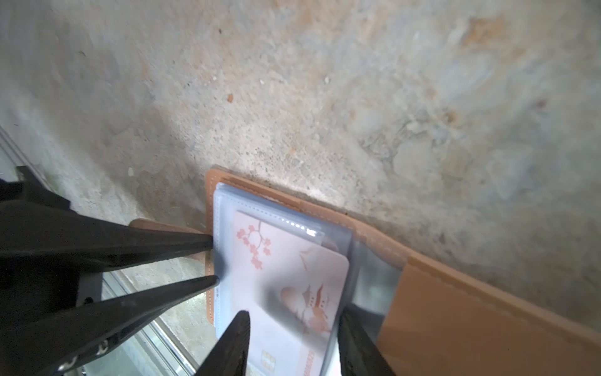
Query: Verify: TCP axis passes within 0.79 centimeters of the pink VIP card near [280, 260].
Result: No.
